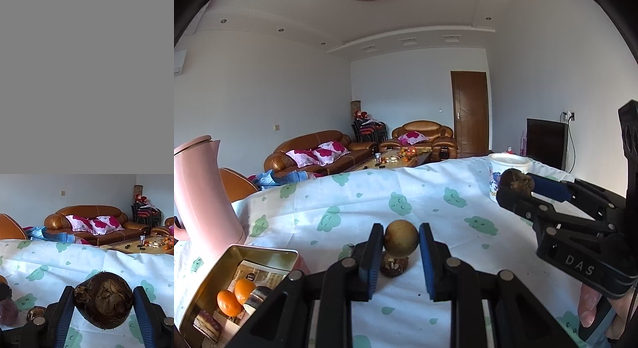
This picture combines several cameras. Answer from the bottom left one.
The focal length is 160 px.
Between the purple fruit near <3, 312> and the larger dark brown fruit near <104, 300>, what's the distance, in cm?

18.2 cm.

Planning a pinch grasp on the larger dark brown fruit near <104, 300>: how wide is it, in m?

0.040 m.

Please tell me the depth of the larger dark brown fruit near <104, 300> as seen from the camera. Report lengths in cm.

10.4 cm.

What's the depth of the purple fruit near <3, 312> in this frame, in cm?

19.1 cm.

